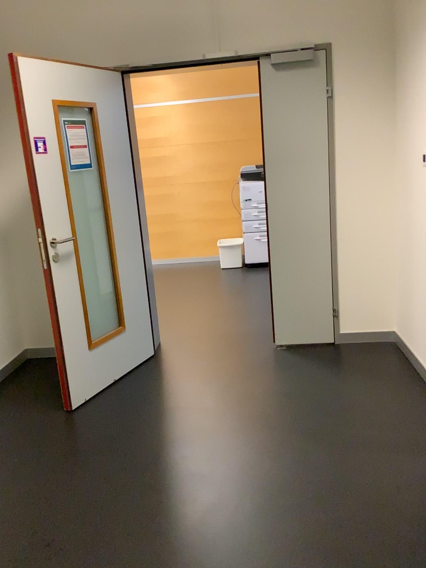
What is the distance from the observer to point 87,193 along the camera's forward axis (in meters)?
3.23

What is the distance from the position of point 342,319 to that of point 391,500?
1.88m

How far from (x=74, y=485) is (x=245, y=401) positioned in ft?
3.54

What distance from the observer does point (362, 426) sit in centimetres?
264

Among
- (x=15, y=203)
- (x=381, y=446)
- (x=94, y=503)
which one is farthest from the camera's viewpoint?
(x=15, y=203)

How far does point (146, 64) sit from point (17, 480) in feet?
8.61

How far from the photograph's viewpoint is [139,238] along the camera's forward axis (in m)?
3.81

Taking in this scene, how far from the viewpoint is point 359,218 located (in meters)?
3.62

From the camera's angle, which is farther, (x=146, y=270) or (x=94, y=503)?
(x=146, y=270)

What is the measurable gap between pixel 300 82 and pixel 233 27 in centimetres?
56

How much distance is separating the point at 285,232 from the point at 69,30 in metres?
2.00

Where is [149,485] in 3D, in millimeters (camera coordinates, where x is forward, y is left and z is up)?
(2337, 282, -890)

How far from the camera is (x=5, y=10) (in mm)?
3453

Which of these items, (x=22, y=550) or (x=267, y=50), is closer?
(x=22, y=550)

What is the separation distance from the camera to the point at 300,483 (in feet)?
7.35

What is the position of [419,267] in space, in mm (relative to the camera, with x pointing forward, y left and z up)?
(3194, -1251, 99)

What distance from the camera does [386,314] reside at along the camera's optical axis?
3745mm

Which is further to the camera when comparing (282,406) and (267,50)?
(267,50)

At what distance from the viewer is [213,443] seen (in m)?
2.63

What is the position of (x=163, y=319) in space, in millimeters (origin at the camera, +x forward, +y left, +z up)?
(4714, 441, -321)

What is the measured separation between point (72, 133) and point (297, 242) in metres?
1.67

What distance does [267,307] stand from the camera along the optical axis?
4.70 m

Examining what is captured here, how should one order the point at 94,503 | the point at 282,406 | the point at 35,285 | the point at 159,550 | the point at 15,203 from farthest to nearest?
1. the point at 35,285
2. the point at 15,203
3. the point at 282,406
4. the point at 94,503
5. the point at 159,550
